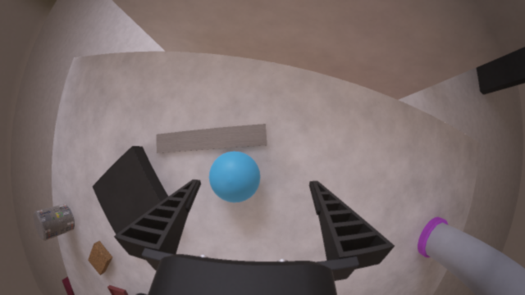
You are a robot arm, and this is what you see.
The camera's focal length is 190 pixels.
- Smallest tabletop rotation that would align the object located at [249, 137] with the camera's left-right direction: 4°
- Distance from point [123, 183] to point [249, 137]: 22.7 centimetres
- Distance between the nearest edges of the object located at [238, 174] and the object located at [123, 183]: 8.9 centimetres
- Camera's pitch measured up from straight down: 2°
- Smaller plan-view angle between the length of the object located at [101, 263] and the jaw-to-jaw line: 49°
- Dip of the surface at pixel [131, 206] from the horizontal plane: 0°
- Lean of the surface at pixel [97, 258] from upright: 90°
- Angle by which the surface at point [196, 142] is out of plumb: 90°
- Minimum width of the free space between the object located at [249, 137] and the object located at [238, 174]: 1.5 centimetres
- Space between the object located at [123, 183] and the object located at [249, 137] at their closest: 2.3 centimetres
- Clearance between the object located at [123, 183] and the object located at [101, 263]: 10.2 centimetres
